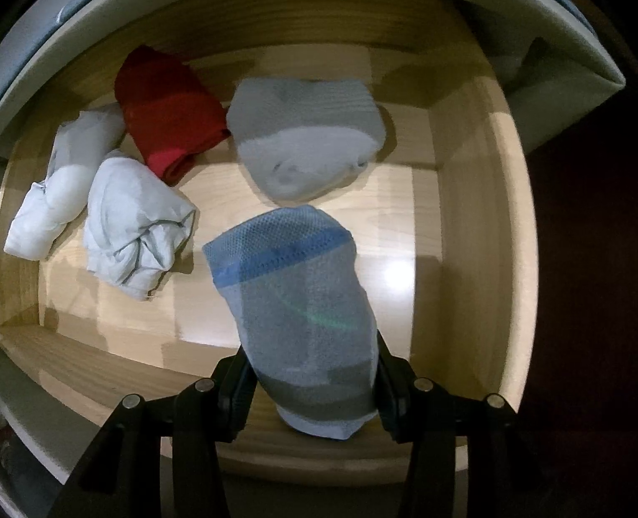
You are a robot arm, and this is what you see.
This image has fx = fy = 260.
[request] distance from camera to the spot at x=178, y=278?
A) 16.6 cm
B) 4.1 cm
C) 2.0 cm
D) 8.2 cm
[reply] A) 16.6 cm
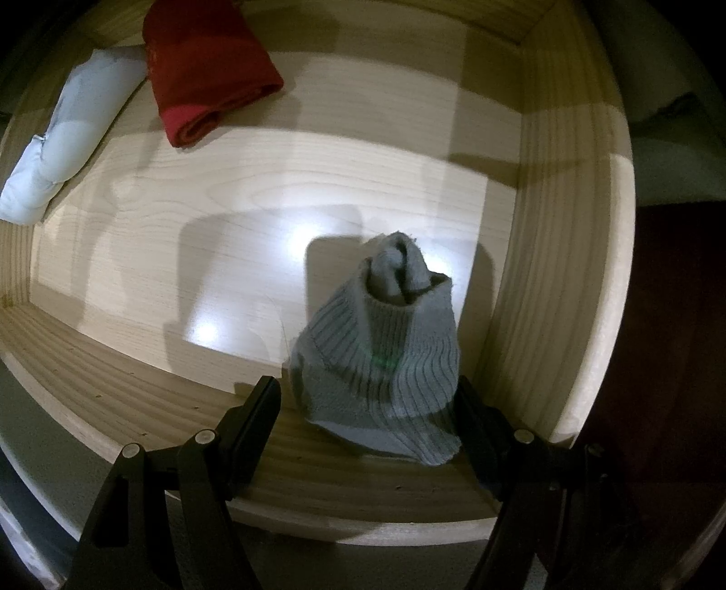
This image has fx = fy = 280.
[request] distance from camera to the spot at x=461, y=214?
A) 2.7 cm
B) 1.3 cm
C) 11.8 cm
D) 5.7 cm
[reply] C) 11.8 cm
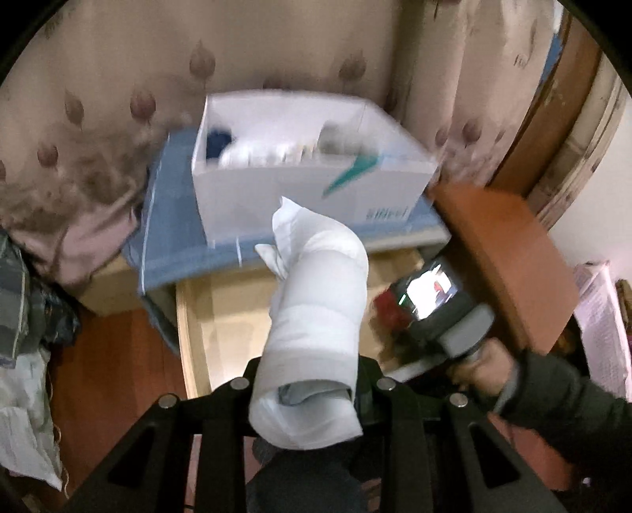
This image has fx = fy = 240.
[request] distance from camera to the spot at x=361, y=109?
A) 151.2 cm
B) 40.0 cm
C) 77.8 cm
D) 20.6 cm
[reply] B) 40.0 cm
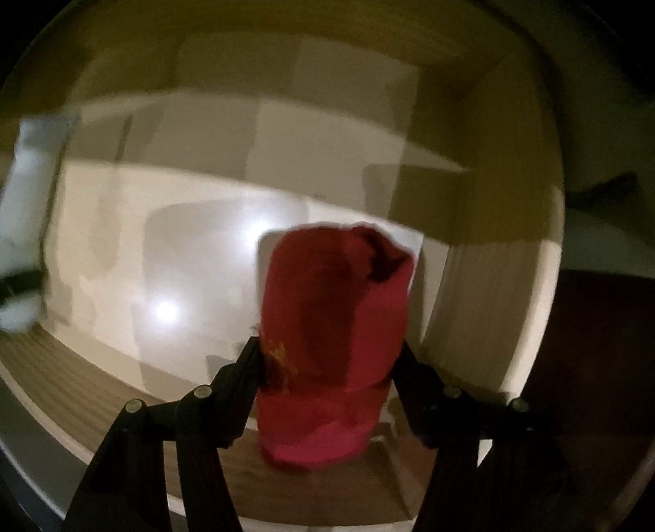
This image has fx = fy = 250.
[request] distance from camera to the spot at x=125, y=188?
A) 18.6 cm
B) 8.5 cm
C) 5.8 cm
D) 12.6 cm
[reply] D) 12.6 cm
